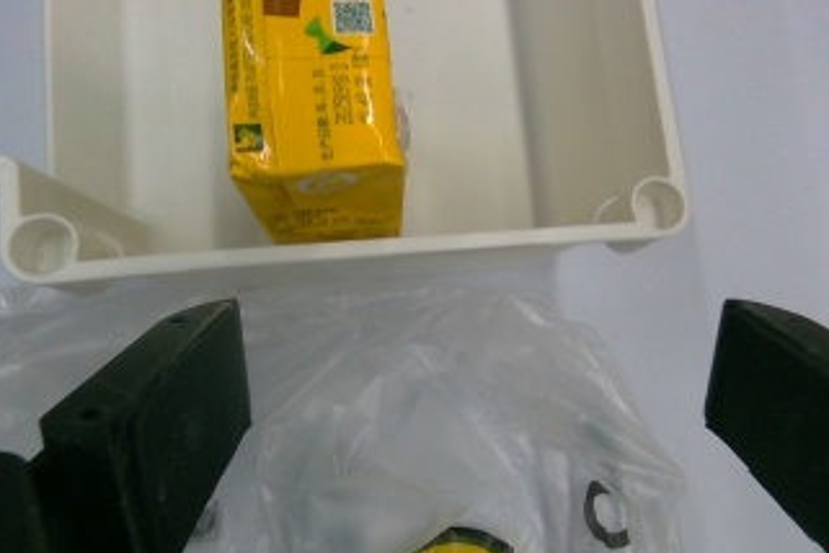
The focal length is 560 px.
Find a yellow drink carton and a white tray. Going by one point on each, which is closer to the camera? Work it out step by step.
Yellow drink carton: at (311, 117), depth ≈ 12.8 cm
White tray: at (533, 76), depth ≈ 25.1 cm
Comparison: 12.8 < 25.1
Closer: yellow drink carton
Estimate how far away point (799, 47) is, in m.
0.28
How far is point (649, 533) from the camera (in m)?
0.17
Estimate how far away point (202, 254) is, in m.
0.15
